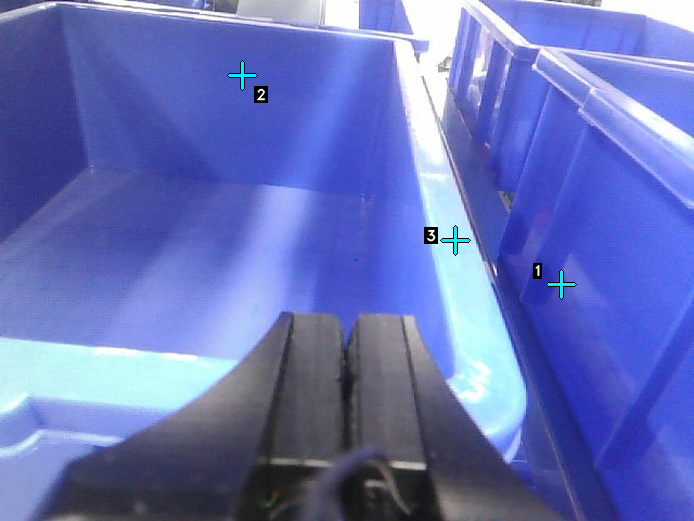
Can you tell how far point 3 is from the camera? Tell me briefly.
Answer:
Point 3 appears at a camera distance of 20.5 centimeters.
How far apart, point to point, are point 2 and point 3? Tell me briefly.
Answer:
distance from point 2 to point 3 is roughly 39.8 centimeters
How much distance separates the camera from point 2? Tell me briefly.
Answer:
Seen from the camera, point 2 lies at a depth of 54.0 centimeters.
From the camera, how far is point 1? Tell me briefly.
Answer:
Point 1 is at a depth of 37.3 centimeters.
